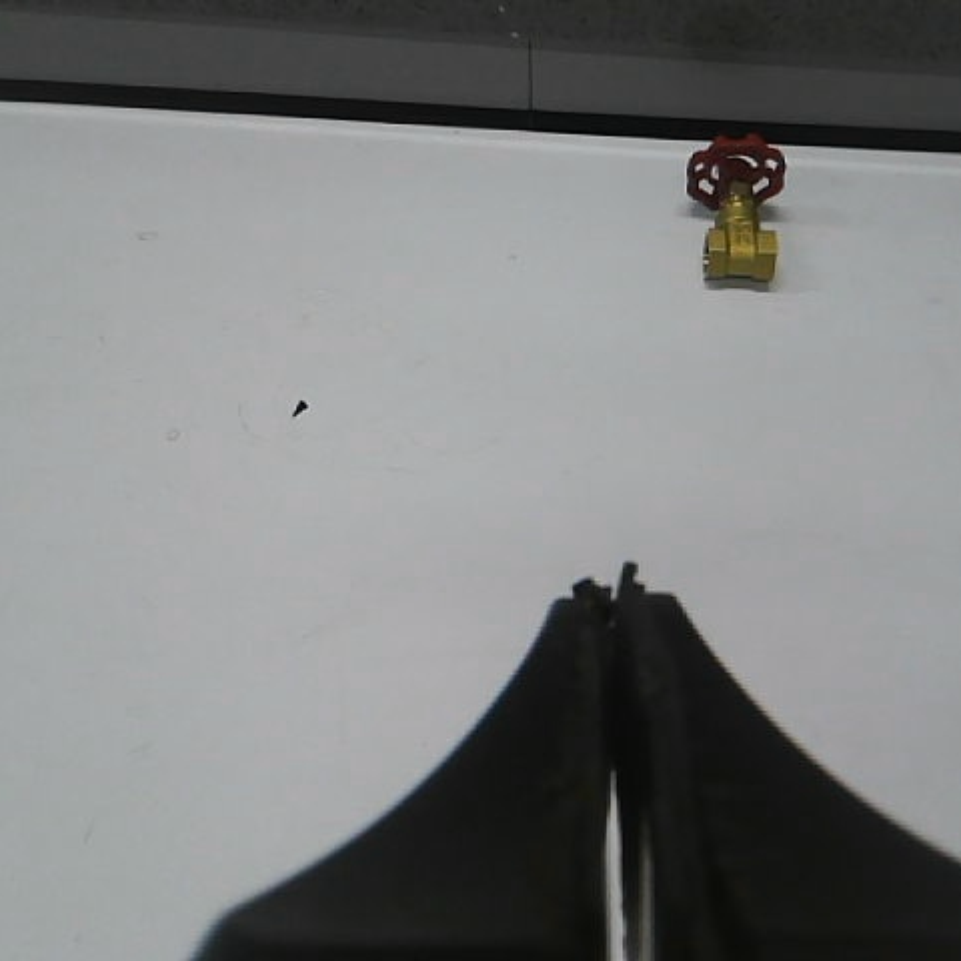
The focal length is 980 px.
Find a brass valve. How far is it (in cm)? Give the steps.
Location: (733, 175)
Opposite edges: (731, 278), (737, 140)
Size in pixels = sqrt((737 - 731)^2 + (278 - 140)^2) = 138 px
Real size ≈ 7.1 cm
Distance = focal length * real size / size in pixels = 980 * 7.1 / 138 = 50.4 cm
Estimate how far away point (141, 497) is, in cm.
38.7
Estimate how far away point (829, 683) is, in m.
0.35
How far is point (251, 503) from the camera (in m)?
0.39
